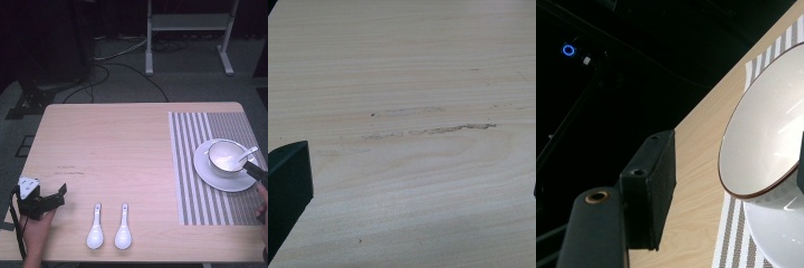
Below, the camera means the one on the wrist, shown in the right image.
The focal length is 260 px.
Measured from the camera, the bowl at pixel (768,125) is 0.20 m away.
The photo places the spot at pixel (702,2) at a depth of 1.42 m.
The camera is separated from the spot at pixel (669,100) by 1.70 m.
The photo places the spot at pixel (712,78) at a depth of 1.63 m.
